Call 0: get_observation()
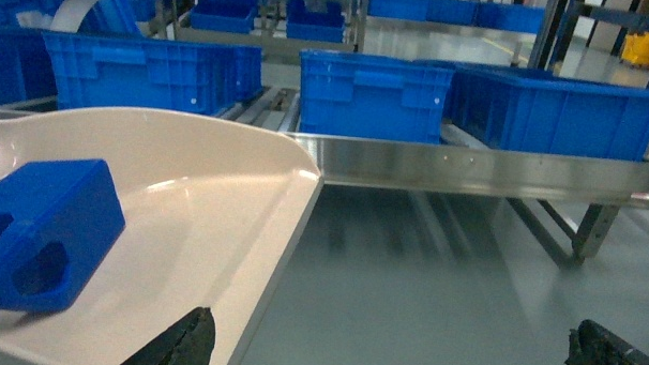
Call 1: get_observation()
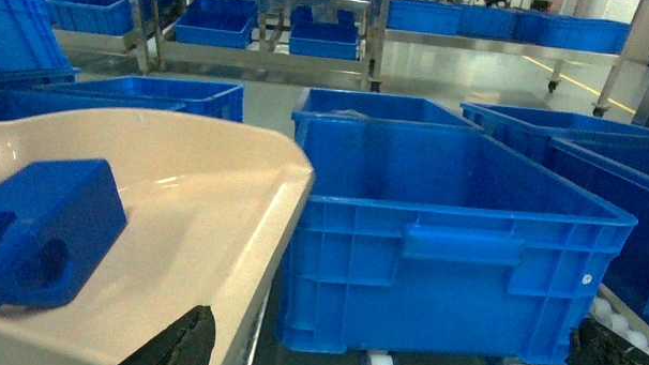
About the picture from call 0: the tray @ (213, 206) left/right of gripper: left
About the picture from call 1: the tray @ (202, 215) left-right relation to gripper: left
